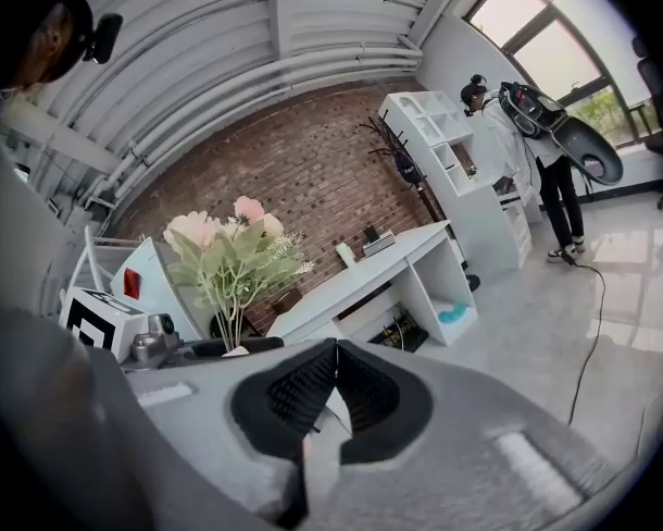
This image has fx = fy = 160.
The distance between the lens and the spot at [454, 350] is 84.4 centimetres.
The camera is separated from the spot at [427, 218] by 146.7 centimetres.
Measured from the camera, the spot at [284, 134] is 124.7 centimetres away.
The camera sees the spot at [445, 257] at a depth of 95.0 centimetres.
Along the camera's viewing axis, the spot at [454, 236] is 146.8 centimetres out.
The camera is separated from the spot at [225, 175] by 119.1 centimetres.
The photo places the spot at [412, 360] at a depth of 7.1 centimetres.
